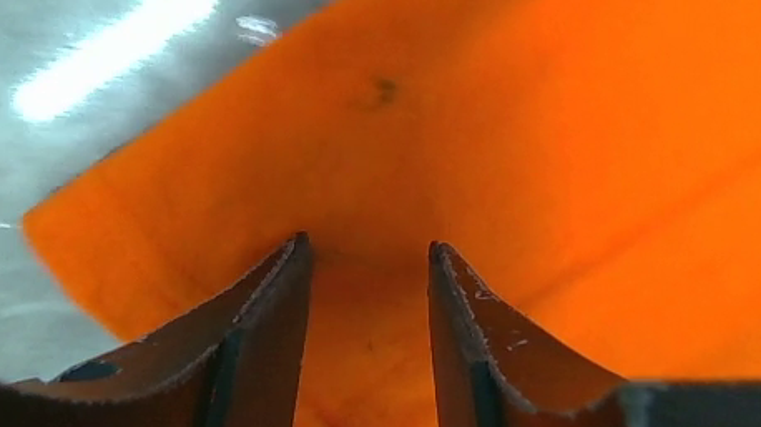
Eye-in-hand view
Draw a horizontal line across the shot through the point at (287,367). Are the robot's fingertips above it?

Yes.

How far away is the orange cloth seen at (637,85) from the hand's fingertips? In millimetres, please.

About 75mm from the orange cloth.

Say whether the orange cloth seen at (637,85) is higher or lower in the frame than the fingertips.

In the frame, the orange cloth seen at (637,85) appears higher than the fingertips.

